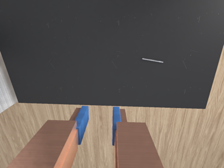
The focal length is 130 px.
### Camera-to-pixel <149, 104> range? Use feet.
1.5 feet

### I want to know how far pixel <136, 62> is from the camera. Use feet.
1.3 feet

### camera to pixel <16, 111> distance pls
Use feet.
5.4 feet

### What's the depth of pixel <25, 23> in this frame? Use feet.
1.3 feet

